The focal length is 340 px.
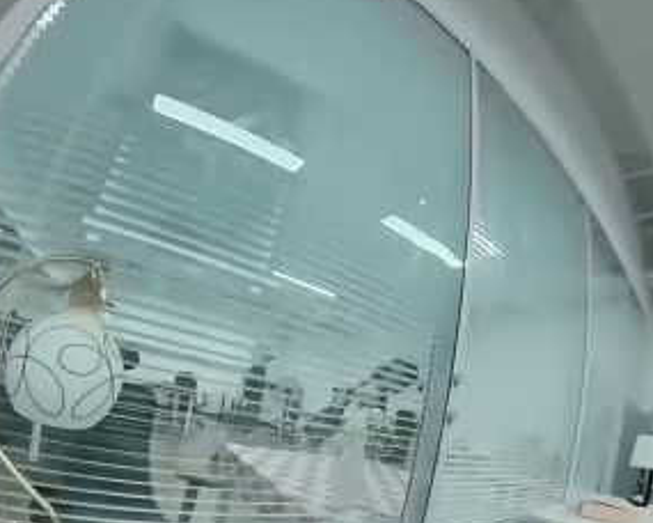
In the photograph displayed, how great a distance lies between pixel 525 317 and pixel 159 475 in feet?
3.718

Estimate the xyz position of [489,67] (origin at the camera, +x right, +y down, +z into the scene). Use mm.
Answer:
(619, -782, 1300)

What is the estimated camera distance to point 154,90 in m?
0.562

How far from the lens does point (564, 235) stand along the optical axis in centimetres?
141.8

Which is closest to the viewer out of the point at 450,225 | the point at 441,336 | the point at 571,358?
the point at 441,336

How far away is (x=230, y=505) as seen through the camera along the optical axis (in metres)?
0.452

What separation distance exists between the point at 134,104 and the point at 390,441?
2.632ft

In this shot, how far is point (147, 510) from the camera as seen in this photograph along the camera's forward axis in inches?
15.07

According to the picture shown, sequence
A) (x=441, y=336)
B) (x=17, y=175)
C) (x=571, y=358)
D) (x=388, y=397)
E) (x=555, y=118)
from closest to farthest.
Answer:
1. (x=17, y=175)
2. (x=388, y=397)
3. (x=441, y=336)
4. (x=571, y=358)
5. (x=555, y=118)

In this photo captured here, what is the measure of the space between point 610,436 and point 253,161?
2.387 metres

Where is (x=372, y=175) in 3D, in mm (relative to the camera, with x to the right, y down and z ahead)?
(99, -190, 784)

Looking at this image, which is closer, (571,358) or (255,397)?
(255,397)

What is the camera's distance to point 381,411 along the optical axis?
0.665 meters

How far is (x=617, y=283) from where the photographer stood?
193.2 cm

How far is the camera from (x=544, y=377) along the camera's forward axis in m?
1.096

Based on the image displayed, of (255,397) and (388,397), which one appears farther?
(388,397)

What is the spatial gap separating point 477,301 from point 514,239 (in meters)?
0.343

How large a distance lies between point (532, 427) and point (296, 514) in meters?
0.927

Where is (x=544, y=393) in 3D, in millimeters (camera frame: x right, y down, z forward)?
(802, 430, 1082)

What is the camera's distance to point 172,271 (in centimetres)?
50.9

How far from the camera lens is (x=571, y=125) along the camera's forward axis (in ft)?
6.013

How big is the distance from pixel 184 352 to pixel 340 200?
42.0cm

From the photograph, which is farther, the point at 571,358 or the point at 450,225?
the point at 571,358
